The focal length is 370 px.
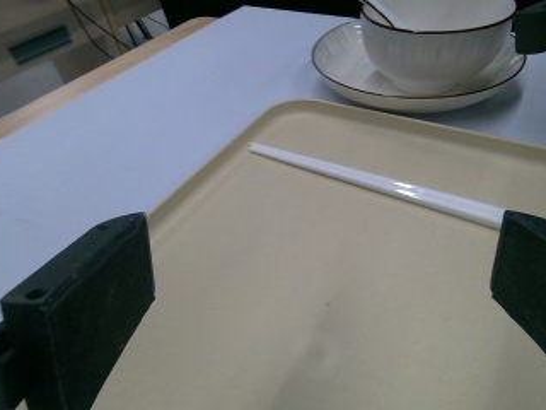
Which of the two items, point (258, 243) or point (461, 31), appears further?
point (461, 31)

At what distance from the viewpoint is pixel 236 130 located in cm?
31.7

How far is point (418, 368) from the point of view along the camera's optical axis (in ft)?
0.527

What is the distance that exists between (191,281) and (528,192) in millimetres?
210

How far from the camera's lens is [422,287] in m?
0.188

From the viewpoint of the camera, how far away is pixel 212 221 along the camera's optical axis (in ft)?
0.786

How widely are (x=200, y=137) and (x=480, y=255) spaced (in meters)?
0.227

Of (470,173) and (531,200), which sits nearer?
(531,200)

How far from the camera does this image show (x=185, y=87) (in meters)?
0.386

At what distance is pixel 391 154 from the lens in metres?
0.267

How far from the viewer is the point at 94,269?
0.069 m

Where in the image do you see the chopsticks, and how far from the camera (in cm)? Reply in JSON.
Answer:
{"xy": [396, 187], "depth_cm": 24.0}

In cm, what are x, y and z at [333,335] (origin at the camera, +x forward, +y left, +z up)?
(17.6, -2.9, -6.2)

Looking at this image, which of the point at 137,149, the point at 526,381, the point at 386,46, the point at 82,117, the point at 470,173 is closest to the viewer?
the point at 526,381

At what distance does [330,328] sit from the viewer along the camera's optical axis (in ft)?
0.585

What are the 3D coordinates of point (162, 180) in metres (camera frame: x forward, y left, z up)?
(0.280, 0.082, 0.019)

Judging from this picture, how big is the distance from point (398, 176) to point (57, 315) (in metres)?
0.227

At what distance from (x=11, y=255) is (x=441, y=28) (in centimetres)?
36.6
